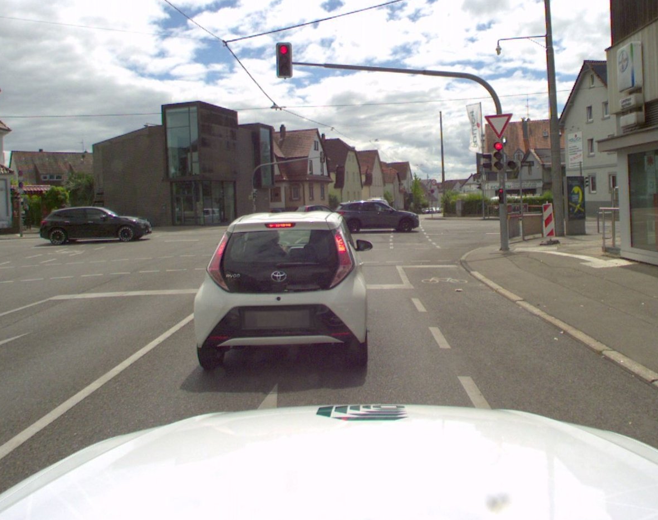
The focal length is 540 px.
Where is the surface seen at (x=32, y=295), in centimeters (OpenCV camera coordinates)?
(-575, 63, 1095)

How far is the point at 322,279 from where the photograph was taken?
4.98 meters

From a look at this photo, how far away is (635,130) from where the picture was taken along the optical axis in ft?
33.9

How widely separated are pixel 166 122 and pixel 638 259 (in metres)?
39.2

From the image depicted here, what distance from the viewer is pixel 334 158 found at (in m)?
75.9

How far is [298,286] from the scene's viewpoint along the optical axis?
5035 mm

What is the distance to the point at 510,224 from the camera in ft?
63.2

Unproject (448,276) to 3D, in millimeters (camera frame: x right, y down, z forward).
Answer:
(2504, 308, 11245)

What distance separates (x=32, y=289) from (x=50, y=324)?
482 cm

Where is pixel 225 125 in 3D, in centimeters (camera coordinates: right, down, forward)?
(-871, -1132, 4515)

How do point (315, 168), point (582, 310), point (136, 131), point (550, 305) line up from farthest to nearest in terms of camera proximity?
1. point (315, 168)
2. point (136, 131)
3. point (550, 305)
4. point (582, 310)

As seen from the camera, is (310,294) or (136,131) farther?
(136,131)

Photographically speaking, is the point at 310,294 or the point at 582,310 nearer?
the point at 310,294

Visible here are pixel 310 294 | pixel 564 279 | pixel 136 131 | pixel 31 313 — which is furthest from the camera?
pixel 136 131

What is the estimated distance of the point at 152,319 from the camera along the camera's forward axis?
25.2ft

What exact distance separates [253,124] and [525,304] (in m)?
46.7

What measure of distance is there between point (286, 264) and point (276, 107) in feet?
85.4

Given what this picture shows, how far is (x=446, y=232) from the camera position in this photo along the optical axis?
26.7 metres

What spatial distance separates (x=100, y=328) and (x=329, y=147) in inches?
2861

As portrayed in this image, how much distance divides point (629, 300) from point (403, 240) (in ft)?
48.0

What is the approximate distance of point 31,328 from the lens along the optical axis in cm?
759

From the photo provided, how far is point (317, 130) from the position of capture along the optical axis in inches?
2540
